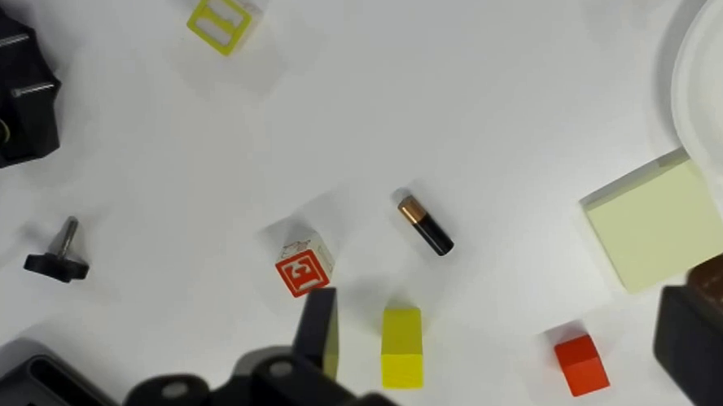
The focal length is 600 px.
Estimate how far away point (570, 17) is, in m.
0.363
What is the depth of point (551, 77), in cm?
37.8
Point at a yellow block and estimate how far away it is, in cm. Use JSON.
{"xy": [402, 321], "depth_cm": 43.3}
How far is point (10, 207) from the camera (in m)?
0.426
